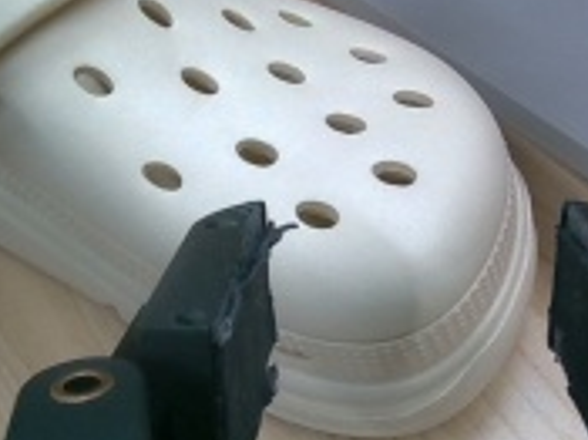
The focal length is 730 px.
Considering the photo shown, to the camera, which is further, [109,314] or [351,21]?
[109,314]

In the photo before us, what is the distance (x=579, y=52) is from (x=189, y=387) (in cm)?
21.9

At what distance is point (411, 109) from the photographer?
17.0 centimetres

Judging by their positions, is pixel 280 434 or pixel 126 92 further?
pixel 280 434

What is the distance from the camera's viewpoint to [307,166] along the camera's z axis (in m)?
0.158

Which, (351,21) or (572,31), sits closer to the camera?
(351,21)

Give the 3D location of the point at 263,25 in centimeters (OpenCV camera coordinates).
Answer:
(-0.7, -5.0, 18.7)

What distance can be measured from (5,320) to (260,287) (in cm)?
16.1

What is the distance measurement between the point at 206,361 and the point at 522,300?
12.8 cm

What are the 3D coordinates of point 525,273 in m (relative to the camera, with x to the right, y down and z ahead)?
(0.060, 0.014, 0.183)

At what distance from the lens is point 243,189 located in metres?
0.154

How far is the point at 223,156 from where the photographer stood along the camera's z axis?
0.531 ft

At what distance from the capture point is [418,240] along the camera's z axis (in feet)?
0.490

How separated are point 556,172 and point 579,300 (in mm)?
147

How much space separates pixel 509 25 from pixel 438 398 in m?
0.150

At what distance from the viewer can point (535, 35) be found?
10.01 inches

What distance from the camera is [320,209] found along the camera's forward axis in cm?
15.2

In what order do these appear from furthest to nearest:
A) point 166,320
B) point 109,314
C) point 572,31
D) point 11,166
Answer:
point 572,31 > point 109,314 > point 11,166 > point 166,320

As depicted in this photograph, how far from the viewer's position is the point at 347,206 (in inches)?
5.83

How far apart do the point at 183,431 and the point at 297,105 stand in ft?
0.352

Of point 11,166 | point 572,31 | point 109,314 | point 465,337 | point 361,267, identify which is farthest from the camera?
point 572,31

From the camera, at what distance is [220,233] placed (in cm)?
9.4

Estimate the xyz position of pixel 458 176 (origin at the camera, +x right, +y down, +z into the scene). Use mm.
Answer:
(36, -10, 158)
